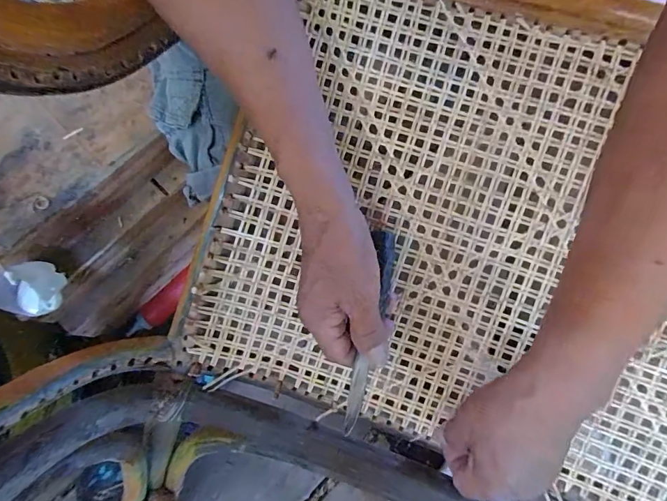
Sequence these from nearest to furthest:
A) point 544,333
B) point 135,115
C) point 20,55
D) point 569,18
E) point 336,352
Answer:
point 20,55, point 544,333, point 336,352, point 569,18, point 135,115

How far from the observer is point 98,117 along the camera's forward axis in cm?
39.9

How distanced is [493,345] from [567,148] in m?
0.168

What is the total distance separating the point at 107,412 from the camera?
29.6 cm

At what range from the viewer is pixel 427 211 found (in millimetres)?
329

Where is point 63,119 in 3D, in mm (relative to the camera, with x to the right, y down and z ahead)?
(-278, -134, 390)

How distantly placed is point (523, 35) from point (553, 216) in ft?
0.478

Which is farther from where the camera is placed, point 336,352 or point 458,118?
point 458,118

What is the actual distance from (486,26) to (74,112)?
0.401 m

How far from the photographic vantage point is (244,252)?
33.0 centimetres

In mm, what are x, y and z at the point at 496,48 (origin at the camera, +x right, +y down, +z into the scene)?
(130, -162, 320)

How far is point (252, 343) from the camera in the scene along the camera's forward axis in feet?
1.131

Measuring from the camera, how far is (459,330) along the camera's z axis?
335mm

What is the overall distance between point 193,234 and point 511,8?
427 millimetres

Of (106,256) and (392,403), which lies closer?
(392,403)

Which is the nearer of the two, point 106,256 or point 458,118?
point 458,118

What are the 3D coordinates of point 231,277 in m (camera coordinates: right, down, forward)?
(-0.088, 0.023, 0.331)

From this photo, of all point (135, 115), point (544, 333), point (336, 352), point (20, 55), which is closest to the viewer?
point (20, 55)

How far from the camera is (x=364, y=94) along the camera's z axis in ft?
1.065

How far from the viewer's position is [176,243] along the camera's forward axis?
51.0cm

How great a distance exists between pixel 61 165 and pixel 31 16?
0.222 meters

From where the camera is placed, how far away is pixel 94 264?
1.436 ft

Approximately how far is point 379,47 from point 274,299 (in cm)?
22.8
